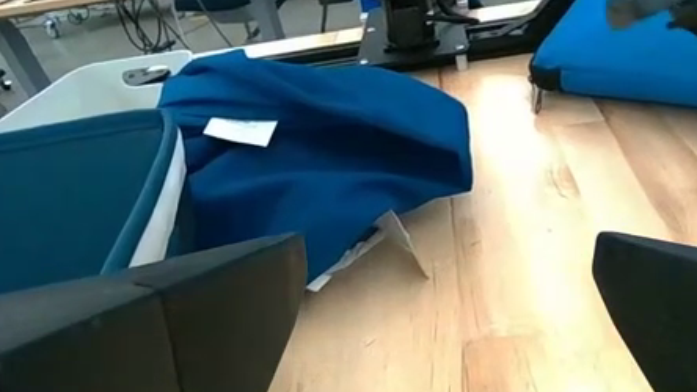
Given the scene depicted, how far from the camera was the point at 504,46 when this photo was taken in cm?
55.1

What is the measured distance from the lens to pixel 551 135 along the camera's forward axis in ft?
1.344

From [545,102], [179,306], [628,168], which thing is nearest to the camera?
[179,306]

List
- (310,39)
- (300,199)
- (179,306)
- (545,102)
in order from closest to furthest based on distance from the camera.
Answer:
(179,306) → (300,199) → (545,102) → (310,39)

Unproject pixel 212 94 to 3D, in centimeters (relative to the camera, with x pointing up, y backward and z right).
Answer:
(6.5, -33.3, -8.5)

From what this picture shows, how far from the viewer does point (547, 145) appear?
0.401 m

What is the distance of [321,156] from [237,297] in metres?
0.245

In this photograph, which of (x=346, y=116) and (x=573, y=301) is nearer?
(x=573, y=301)

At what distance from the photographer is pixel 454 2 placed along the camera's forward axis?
0.594m

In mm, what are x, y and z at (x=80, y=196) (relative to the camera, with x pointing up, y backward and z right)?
(0, -312, -153)

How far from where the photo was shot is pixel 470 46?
0.555m

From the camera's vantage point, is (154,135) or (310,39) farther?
(310,39)

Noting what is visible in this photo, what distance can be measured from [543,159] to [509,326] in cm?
16.5

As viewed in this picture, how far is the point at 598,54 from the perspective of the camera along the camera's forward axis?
41.0cm

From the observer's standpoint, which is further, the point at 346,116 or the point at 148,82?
the point at 148,82

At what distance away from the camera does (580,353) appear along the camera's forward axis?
0.250 metres

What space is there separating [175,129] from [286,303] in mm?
197

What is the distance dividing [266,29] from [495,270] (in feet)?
6.652

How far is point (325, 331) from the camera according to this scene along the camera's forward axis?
0.306 metres

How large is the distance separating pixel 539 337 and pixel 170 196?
200 millimetres

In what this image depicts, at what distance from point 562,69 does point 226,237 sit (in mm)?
314

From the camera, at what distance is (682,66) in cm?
36.7

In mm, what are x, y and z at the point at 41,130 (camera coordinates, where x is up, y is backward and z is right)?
(38, -307, -172)
